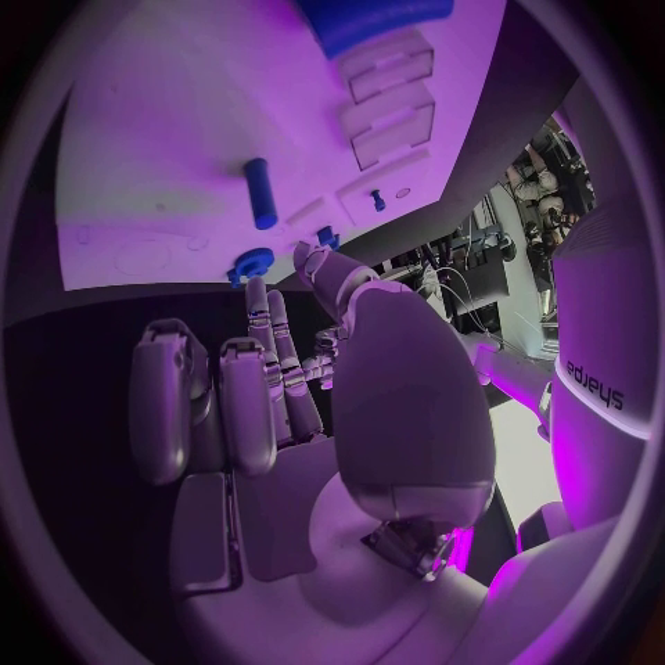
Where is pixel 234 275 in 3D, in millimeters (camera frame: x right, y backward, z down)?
(-145, -267, -71)

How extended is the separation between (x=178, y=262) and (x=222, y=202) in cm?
10.2

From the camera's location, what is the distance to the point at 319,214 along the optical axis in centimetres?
21.8

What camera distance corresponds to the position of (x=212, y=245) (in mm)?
185

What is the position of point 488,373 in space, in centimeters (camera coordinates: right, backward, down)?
(45.1, -40.1, 9.4)

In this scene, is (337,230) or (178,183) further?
(337,230)

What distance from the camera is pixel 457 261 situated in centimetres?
126.7

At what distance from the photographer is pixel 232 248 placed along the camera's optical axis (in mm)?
211

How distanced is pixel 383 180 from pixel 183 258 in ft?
0.804

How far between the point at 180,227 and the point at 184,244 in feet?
0.102

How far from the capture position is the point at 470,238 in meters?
1.136

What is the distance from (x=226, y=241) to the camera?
0.628 feet

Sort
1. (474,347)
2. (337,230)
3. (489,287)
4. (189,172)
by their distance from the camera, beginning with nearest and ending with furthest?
1. (189,172)
2. (337,230)
3. (474,347)
4. (489,287)

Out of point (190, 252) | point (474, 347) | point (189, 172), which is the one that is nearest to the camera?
point (189, 172)

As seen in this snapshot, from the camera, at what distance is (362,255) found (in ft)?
1.611

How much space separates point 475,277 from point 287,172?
166.4 centimetres

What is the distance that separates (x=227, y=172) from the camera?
107mm

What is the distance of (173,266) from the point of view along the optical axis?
18.0 centimetres

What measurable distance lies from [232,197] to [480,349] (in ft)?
1.979

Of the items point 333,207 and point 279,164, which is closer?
point 279,164

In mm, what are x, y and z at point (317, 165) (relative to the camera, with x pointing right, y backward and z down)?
(-8, -142, -120)

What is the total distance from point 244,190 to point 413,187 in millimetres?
217
